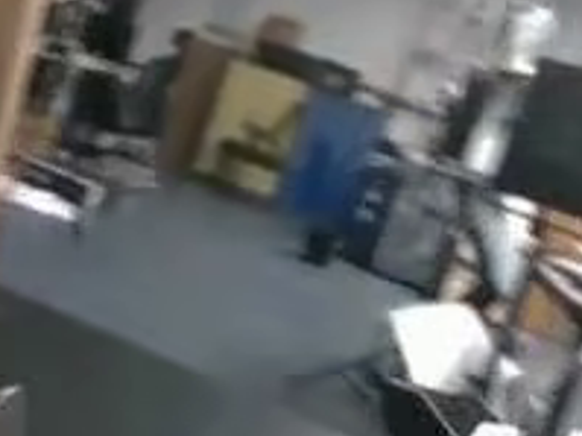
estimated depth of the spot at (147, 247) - 156 in
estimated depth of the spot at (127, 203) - 179 in
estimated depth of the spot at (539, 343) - 130 in
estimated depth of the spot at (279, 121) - 225 in
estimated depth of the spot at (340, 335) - 150 in
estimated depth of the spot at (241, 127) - 227 in
